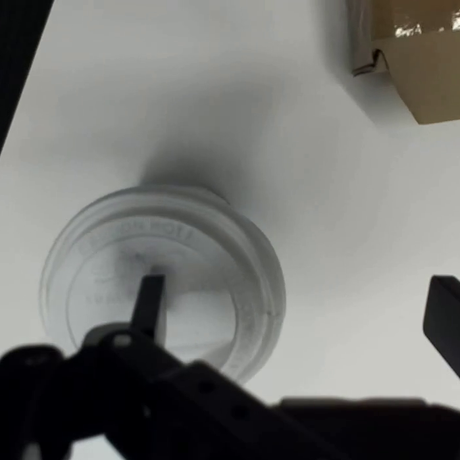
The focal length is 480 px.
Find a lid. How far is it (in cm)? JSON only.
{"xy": [206, 283], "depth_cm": 16.7}
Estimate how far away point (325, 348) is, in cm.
31.2
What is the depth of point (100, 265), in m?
0.168
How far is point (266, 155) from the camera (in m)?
0.281
